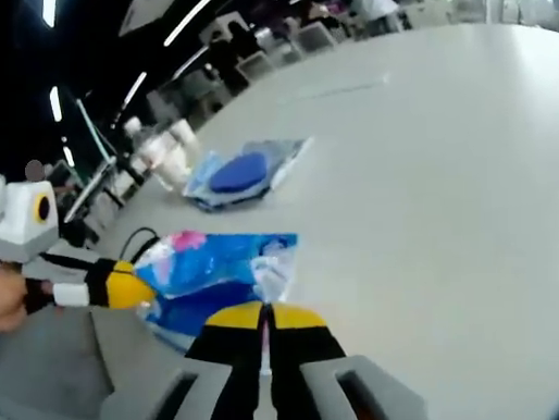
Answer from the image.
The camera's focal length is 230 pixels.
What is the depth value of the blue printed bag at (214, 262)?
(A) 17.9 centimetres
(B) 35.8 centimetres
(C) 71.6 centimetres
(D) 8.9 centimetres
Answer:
A
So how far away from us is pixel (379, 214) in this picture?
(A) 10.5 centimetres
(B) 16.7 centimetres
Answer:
B
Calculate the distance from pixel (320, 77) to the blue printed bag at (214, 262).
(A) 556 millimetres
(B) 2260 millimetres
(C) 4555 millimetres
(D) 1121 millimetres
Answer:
A
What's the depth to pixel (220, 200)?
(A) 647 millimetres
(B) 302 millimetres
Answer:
B
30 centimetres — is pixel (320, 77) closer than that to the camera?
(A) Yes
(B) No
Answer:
B
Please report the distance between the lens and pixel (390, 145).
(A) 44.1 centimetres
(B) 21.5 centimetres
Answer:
B
